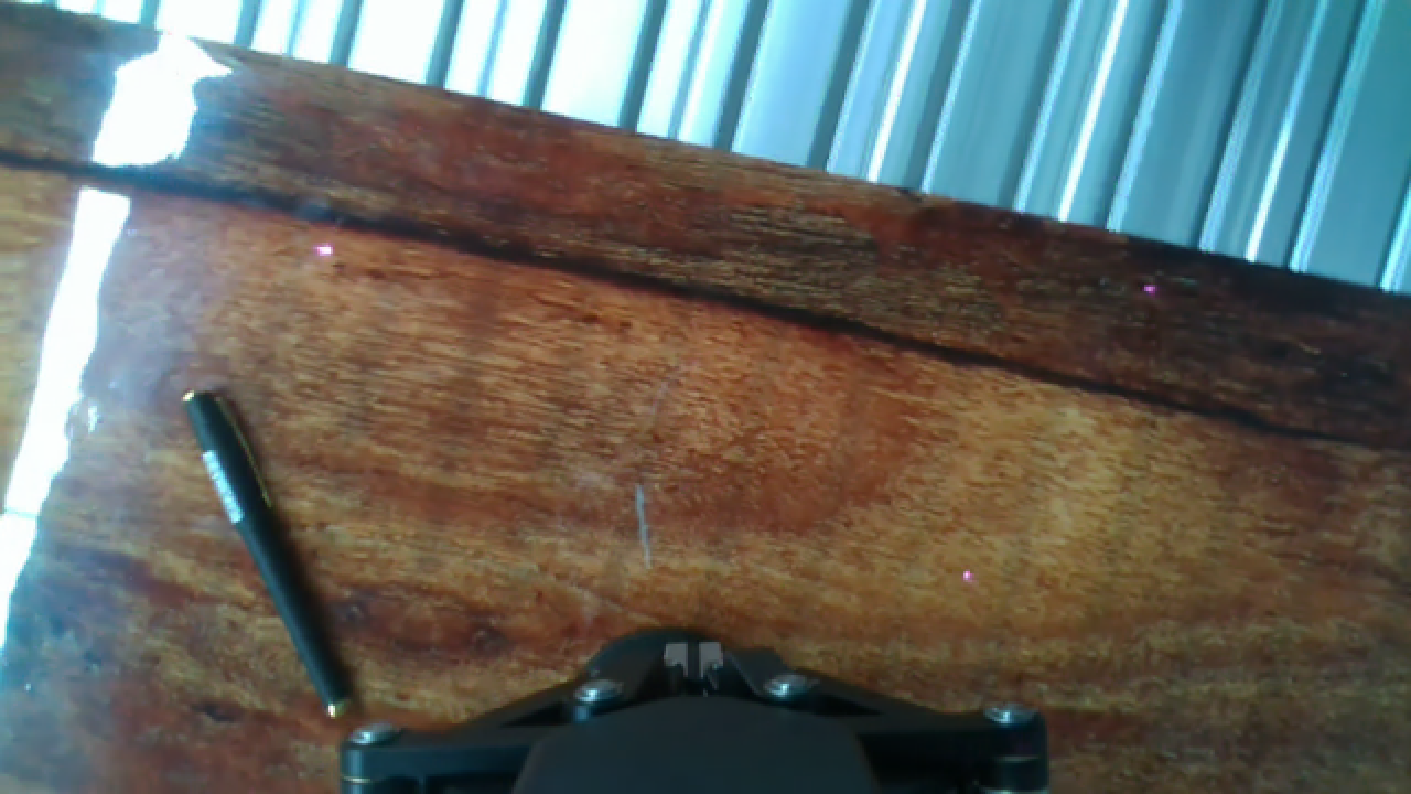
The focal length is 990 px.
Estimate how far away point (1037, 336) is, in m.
0.411
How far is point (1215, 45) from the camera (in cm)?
40.6
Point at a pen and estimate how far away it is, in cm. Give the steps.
Position in the image: (228, 455)
Endpoints: (198, 391), (337, 715)
Size in the image = √((337 - 198)² + (715 - 391)²) = 353 px
True size ≈ 14.2 cm
Depth = focal length · true size / size in the image = 990 · 14.2 / 353 = 39.8 cm
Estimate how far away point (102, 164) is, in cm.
40.4
